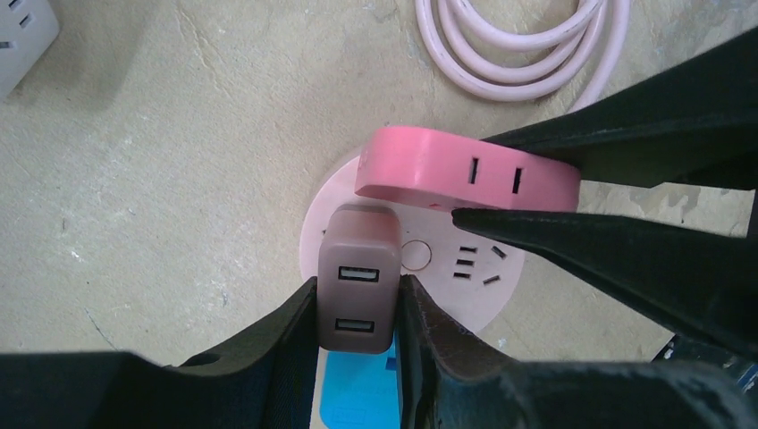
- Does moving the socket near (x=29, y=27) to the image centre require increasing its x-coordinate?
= yes
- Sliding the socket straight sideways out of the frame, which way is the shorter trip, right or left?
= left
